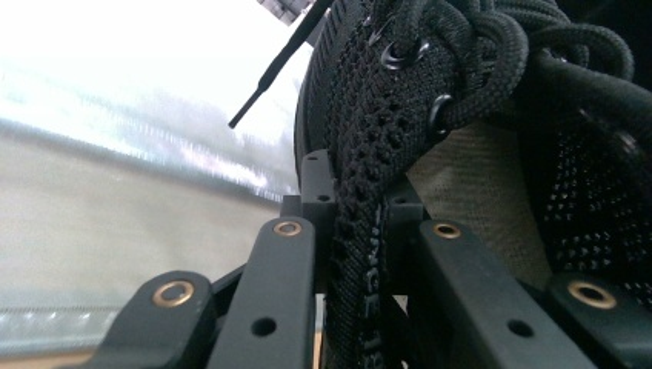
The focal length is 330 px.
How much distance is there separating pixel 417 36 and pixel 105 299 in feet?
0.963

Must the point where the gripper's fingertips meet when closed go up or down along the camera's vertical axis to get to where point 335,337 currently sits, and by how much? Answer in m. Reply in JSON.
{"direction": "down", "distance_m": 0.034}

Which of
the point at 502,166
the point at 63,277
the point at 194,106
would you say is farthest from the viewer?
the point at 194,106

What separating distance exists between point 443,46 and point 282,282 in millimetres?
69

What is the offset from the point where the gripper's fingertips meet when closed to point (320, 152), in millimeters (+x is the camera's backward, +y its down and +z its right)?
(-3, -13, -12)

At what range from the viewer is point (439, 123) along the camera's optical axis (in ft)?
0.273

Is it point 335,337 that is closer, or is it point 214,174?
point 335,337

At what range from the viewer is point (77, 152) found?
31.3 centimetres

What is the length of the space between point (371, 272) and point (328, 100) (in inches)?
2.71

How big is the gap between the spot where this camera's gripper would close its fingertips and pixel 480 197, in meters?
0.083

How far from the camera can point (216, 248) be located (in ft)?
1.211

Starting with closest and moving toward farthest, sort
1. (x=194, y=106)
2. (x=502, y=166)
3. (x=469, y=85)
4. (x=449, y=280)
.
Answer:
(x=449, y=280)
(x=469, y=85)
(x=502, y=166)
(x=194, y=106)

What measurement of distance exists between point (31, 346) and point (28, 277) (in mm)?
48

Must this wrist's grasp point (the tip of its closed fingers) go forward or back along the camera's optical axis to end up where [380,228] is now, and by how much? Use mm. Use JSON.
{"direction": "back", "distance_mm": 31}

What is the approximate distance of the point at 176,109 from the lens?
448 millimetres

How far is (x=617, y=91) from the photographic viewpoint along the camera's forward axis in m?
0.075

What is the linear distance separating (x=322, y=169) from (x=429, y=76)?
0.129 feet

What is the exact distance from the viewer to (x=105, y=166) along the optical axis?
1.069 feet

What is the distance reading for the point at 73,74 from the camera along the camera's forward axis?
1.173ft

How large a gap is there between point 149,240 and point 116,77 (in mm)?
218

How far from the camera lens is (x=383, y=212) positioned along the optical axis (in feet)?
0.268

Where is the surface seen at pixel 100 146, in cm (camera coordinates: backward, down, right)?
(-33.4, -3.8, -22.7)

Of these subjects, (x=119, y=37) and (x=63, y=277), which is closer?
(x=63, y=277)

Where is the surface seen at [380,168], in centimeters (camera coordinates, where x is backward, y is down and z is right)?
(-8.2, -0.4, 1.3)

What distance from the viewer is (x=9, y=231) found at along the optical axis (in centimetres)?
24.1

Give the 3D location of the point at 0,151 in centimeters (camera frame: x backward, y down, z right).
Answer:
(-26.7, -2.7, -26.2)

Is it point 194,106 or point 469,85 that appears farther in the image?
point 194,106
